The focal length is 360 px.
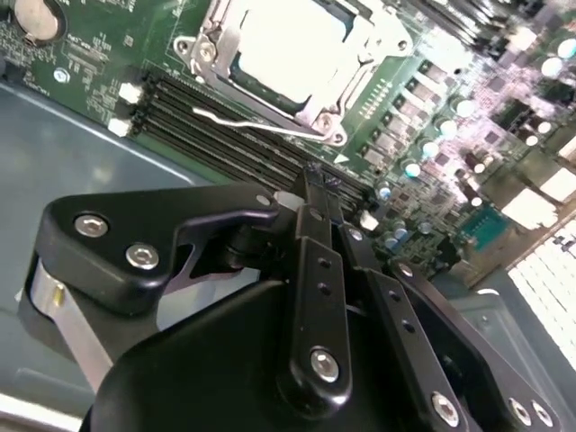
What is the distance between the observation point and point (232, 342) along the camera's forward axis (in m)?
0.067

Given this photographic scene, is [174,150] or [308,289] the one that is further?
[174,150]

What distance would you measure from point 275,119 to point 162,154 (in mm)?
70

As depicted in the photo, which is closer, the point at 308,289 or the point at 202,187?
the point at 308,289

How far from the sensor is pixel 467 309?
7.46 inches

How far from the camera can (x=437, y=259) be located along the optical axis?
0.240m

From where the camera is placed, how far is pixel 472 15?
0.535 ft

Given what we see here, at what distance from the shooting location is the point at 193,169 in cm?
21.4

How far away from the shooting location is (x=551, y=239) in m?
0.185

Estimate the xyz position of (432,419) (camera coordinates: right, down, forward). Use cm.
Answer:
(2.5, 3.5, 6.1)

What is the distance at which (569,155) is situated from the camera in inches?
7.24

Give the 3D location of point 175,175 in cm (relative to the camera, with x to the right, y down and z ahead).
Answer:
(-6.5, -2.2, 20.8)

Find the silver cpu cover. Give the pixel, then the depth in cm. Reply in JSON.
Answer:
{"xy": [216, 53], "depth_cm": 17.5}

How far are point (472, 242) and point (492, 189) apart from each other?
4.0 centimetres

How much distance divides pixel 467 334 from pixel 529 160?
14.5cm

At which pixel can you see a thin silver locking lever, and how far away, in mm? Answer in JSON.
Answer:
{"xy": [259, 126], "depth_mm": 198}

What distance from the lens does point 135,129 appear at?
191 mm

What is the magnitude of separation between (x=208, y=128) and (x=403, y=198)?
0.403ft
